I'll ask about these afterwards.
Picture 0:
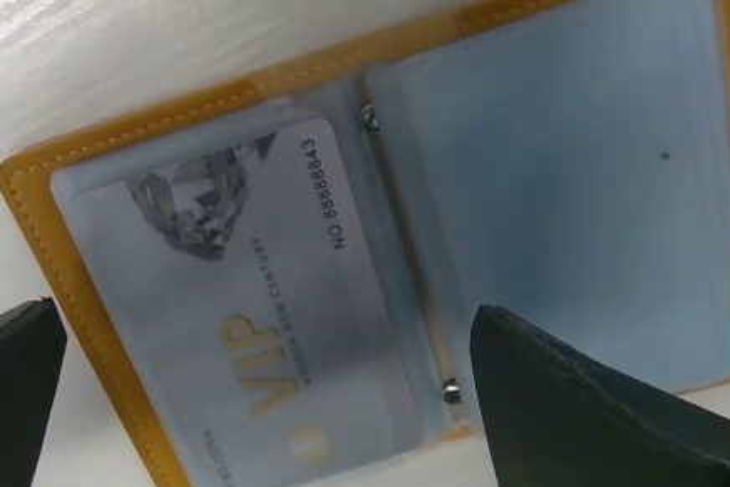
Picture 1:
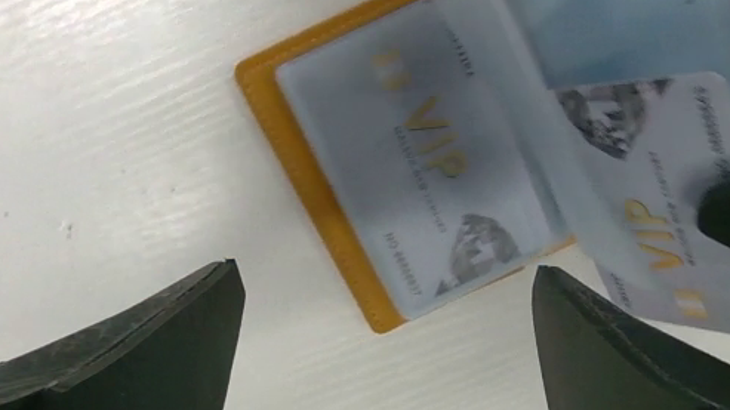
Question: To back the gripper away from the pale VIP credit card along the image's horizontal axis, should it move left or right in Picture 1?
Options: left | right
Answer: left

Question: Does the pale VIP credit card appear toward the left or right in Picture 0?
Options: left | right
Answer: left

